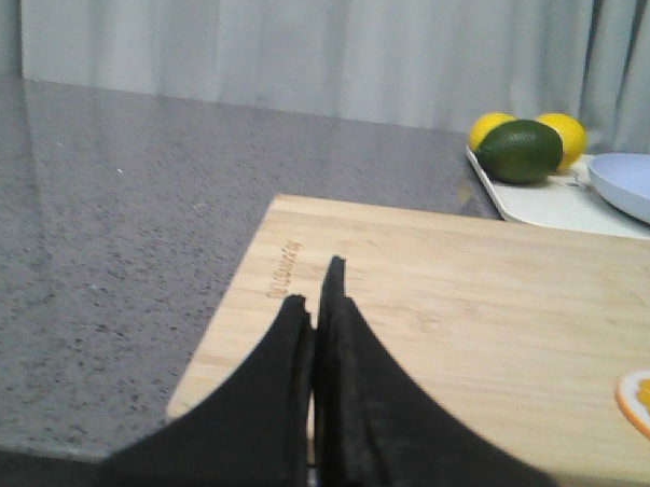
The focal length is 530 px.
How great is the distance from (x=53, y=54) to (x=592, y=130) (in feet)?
2.552

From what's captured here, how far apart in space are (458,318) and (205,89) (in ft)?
1.972

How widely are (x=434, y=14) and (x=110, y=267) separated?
1.858 ft

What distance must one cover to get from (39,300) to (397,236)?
0.216 meters

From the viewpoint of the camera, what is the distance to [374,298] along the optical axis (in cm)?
28.2

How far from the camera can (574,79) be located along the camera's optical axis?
710 mm

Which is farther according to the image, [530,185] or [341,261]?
[530,185]

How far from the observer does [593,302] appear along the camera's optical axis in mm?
306

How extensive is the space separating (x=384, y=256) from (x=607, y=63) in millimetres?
569

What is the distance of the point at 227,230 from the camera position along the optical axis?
0.381 m

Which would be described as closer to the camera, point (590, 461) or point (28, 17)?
point (590, 461)

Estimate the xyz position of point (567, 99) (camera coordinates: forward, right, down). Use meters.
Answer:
(0.727, 0.335, -0.199)

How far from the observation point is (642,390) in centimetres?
23.1

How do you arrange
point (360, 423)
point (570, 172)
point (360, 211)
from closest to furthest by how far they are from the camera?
1. point (360, 423)
2. point (360, 211)
3. point (570, 172)

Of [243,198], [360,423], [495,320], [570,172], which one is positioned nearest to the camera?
[360,423]

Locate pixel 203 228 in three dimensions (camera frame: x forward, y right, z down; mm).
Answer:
(376, -87, -10)

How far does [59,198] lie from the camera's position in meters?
0.400

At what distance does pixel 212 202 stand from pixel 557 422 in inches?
11.67

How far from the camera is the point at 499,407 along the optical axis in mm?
217

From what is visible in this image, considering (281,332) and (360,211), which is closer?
(281,332)

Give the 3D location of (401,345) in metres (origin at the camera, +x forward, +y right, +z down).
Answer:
(0.247, 0.035, 0.047)

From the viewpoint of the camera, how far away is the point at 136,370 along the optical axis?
0.239 m

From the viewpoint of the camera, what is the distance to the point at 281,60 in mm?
734
